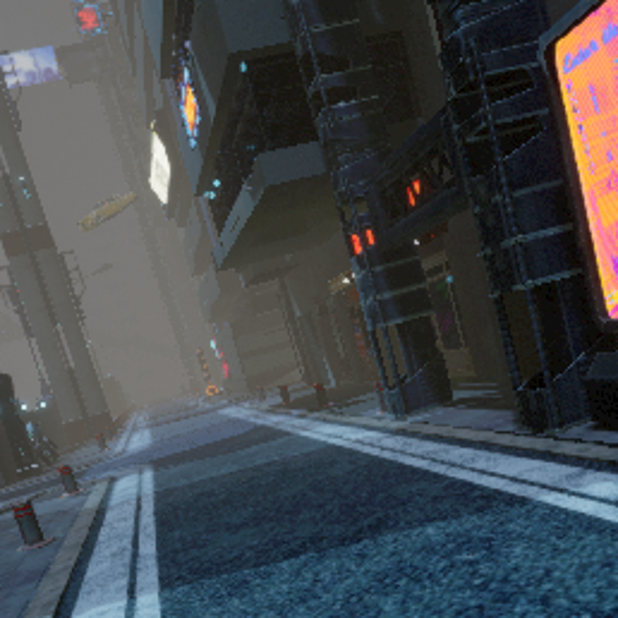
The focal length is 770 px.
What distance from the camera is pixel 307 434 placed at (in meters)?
13.6

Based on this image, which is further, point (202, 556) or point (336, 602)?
point (202, 556)

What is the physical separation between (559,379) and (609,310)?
31.5 inches

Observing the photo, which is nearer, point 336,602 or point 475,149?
point 336,602

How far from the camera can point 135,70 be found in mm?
49657

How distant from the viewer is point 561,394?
7346mm

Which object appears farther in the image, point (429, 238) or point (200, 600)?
point (429, 238)

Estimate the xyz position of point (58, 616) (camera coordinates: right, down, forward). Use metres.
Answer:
(-1.99, 2.45, 5.79)

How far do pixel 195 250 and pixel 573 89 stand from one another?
37383 millimetres

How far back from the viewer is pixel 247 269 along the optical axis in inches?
1013

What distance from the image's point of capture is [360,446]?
1033 centimetres

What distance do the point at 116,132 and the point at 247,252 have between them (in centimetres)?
6697

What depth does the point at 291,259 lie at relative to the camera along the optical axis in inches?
987

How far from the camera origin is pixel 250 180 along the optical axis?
13.9 meters

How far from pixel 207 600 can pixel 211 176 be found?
608 inches

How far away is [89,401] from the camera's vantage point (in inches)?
1462

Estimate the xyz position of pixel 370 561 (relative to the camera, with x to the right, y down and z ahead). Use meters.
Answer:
(0.42, 1.71, 4.92)

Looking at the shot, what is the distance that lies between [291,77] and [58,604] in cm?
979

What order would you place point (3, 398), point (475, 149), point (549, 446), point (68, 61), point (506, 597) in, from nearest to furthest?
1. point (506, 597)
2. point (549, 446)
3. point (475, 149)
4. point (3, 398)
5. point (68, 61)

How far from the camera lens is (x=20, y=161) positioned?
3786 centimetres

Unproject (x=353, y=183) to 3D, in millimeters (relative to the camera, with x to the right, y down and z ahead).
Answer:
(687, -1721, 11997)

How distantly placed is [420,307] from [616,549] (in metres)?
8.13

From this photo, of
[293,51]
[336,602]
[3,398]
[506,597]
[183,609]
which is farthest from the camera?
[3,398]
